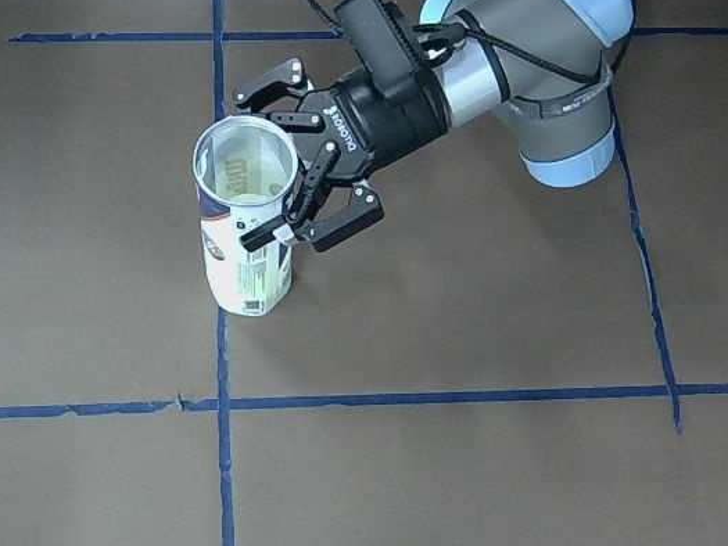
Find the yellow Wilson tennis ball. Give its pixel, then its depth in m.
(239, 171), 0.759 m
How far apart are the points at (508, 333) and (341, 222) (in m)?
0.264
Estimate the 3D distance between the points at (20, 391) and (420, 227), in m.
0.399
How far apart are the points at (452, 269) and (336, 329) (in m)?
0.126
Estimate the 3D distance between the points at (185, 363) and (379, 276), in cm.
19.7
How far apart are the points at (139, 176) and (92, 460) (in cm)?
27.9
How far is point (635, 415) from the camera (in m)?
0.846
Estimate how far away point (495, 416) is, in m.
0.841
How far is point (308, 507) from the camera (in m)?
0.805
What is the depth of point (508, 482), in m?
0.817
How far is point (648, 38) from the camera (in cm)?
102.0
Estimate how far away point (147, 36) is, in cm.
99.5
